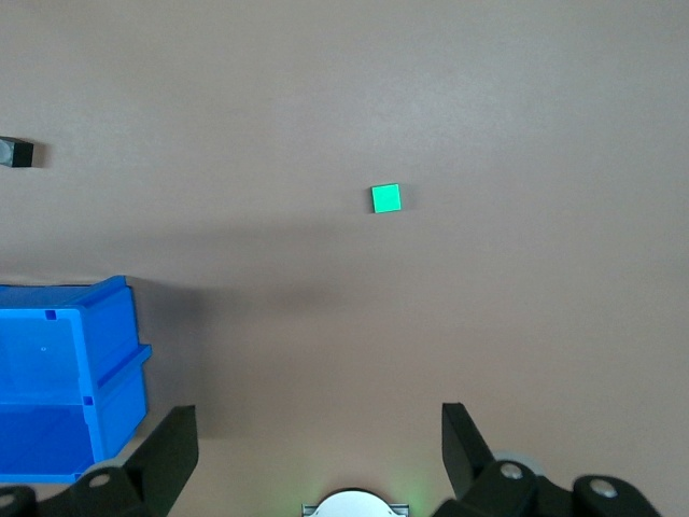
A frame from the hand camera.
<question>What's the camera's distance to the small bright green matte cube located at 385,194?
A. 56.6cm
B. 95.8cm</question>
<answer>A</answer>
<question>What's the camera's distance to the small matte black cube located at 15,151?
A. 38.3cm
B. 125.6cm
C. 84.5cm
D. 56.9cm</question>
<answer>D</answer>
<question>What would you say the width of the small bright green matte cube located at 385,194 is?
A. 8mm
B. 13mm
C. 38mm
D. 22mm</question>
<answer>C</answer>
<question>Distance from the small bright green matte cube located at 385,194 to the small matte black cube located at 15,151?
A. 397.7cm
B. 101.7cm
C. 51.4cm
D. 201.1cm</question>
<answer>C</answer>
